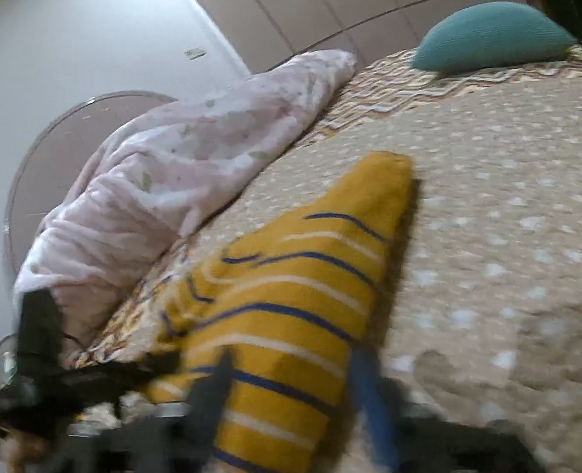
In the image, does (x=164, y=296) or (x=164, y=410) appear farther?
(x=164, y=296)

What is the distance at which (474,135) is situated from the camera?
323mm

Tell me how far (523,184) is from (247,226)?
1.268 ft

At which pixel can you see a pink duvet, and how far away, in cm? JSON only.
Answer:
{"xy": [181, 172], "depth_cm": 60.6}

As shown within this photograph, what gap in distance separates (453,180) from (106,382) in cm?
36.2

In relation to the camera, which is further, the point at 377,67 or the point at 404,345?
the point at 377,67

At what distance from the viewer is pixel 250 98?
28.10 inches

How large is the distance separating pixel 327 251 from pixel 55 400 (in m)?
0.227

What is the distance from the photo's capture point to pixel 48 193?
3.369 ft

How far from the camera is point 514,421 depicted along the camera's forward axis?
0.325 ft

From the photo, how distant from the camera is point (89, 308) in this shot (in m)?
0.542

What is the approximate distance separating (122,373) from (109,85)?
1753mm

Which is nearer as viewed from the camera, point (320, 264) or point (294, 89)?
point (320, 264)

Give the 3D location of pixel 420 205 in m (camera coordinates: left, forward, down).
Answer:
(-0.129, 0.280, -0.033)

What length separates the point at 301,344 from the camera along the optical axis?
158 mm

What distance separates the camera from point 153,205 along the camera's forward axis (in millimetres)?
584

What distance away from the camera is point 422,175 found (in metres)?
0.320

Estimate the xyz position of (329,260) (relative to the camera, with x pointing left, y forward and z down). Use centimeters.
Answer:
(-2.5, 19.8, 1.6)
